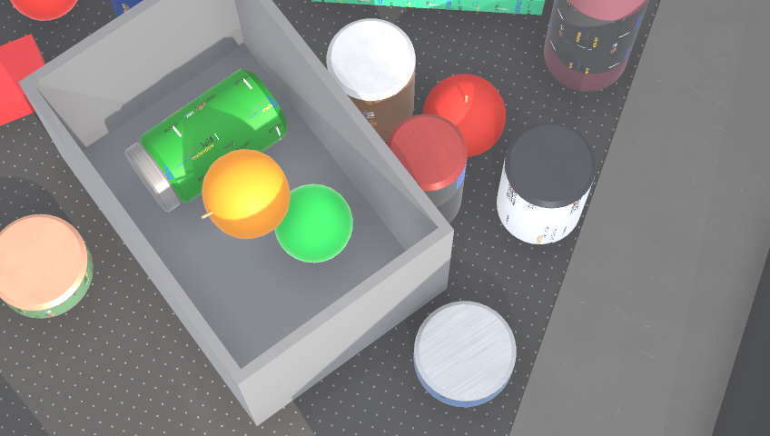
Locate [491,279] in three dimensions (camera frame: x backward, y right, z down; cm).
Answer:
(-135.7, 9.2, 5.3)

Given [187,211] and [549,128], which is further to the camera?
[187,211]

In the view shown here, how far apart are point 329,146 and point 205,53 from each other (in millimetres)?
138

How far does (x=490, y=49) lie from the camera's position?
1.42 metres

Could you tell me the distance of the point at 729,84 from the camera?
2141 mm

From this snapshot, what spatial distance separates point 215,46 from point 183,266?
0.20 m

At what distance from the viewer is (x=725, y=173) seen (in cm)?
210.2

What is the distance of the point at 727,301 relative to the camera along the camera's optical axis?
2.05 m

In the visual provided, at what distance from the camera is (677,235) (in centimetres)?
207.6

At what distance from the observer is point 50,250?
1.33m

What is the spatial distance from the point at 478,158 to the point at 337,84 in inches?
8.18

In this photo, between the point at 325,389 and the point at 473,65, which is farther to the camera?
the point at 473,65

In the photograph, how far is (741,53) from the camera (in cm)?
215.5

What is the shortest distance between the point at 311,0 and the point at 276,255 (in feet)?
0.80

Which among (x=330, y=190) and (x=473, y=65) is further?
(x=473, y=65)

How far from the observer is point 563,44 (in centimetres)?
134.5

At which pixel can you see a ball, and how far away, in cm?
(315, 223), 130.2 cm

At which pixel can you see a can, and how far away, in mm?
(464, 353), 1301 mm

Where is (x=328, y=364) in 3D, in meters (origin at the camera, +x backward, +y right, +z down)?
(-1.300, -0.047, 0.121)
